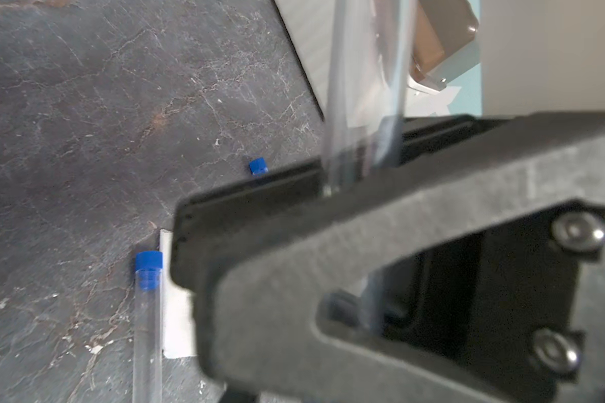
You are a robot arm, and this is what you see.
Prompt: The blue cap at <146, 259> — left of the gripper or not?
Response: Yes

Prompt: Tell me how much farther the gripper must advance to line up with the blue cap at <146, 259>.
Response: 0.106 meters

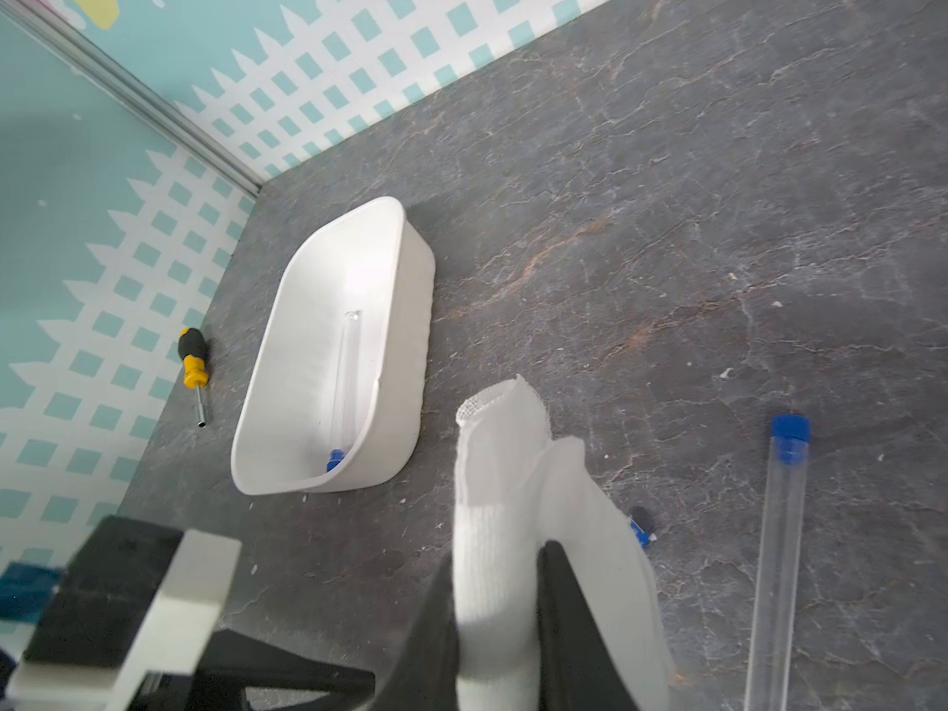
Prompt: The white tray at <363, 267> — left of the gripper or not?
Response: Yes

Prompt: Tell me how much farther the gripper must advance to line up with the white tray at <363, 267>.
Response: 0.380 meters

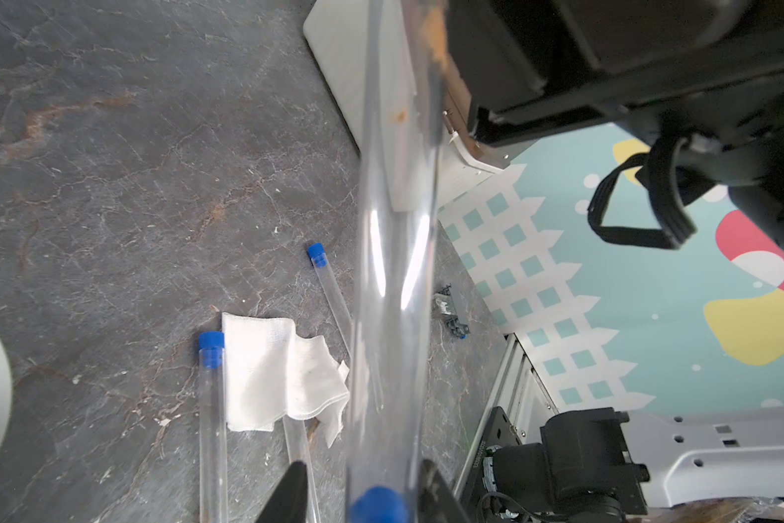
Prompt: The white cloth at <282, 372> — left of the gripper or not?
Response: Yes

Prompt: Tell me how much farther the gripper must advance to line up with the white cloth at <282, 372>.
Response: 0.126 meters

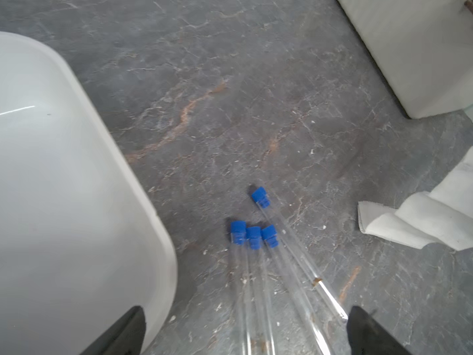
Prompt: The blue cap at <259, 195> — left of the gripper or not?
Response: No

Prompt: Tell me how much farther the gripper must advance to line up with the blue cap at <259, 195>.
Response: 0.150 meters

